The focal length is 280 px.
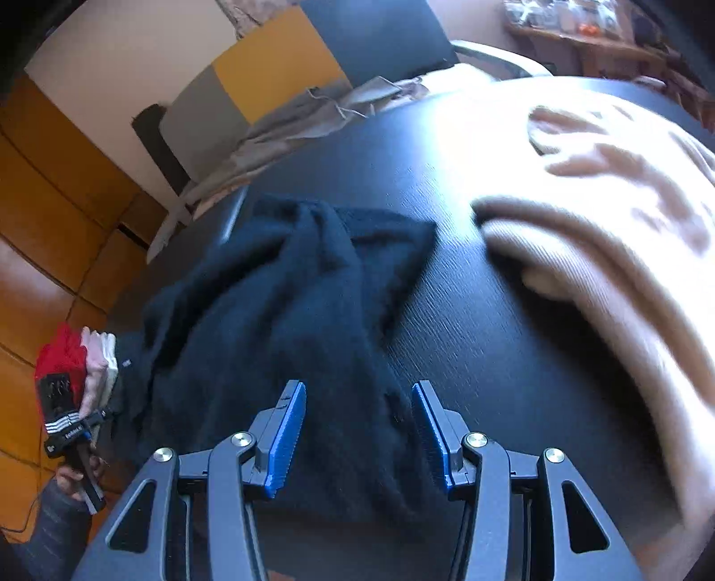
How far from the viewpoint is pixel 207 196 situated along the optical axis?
80.0cm

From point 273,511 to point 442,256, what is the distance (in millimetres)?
207

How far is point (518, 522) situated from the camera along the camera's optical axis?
0.275 feet

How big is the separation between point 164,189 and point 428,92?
150.1cm

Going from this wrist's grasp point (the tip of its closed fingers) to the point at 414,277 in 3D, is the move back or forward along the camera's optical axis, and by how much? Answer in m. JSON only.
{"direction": "forward", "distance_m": 0.050}

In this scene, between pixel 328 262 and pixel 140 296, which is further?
pixel 140 296

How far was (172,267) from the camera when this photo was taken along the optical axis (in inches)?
17.56

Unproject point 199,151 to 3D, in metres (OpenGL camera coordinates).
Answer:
(-0.639, 0.653, -0.847)

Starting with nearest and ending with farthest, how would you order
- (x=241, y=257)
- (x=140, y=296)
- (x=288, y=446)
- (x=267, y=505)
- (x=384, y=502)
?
(x=288, y=446)
(x=384, y=502)
(x=267, y=505)
(x=241, y=257)
(x=140, y=296)

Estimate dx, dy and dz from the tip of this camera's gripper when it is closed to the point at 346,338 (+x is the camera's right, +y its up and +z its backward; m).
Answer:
(-0.007, 0.021, -0.028)

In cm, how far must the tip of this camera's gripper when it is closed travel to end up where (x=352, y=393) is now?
1.7

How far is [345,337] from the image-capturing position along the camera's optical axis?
0.515ft

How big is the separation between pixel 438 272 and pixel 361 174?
16.8 cm

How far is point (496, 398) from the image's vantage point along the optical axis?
4.78 inches

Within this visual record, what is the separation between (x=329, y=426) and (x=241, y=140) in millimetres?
977

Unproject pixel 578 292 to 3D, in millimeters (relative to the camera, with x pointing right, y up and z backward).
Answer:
(105, 9, -100)

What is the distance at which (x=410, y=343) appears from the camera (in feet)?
0.522

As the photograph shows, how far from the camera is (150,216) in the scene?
3.932ft

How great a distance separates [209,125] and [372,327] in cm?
110.0

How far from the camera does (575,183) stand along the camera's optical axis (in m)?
0.112

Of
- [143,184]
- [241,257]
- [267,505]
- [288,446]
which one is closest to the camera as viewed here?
[288,446]

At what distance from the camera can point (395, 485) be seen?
0.120m

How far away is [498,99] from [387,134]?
0.166 metres

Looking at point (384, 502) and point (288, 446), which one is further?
point (384, 502)

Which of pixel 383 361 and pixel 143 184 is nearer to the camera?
pixel 383 361

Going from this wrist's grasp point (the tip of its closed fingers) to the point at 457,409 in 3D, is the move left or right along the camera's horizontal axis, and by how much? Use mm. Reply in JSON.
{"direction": "right", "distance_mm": 51}

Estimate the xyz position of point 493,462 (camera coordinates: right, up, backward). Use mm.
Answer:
(39, -43, -63)
